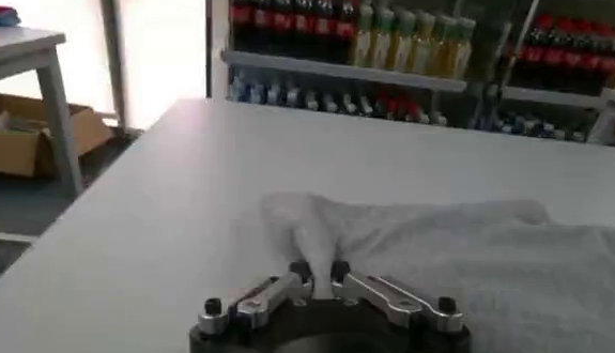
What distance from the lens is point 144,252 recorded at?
0.25 m

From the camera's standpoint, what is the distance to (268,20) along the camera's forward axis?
1201mm

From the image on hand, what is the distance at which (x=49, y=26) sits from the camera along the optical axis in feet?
5.89

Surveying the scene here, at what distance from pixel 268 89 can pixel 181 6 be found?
756 mm

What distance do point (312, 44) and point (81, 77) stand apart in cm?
143.3

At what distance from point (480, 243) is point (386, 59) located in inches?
44.51

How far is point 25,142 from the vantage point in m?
1.55

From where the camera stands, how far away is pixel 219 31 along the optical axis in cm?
128.6

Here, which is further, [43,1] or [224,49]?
[43,1]

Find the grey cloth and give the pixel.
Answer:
[467,258]

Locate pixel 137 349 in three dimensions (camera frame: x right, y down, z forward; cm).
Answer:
(-9.1, 9.3, 18.4)

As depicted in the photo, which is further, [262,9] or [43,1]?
[43,1]

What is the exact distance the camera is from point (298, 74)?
1.50m

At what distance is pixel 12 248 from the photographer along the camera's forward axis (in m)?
1.19

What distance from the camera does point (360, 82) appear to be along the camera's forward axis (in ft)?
5.03

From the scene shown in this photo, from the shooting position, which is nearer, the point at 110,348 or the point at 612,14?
the point at 110,348

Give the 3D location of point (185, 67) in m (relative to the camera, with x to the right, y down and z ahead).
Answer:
(-0.654, -0.582, 1.876)

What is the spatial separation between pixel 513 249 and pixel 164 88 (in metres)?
1.99
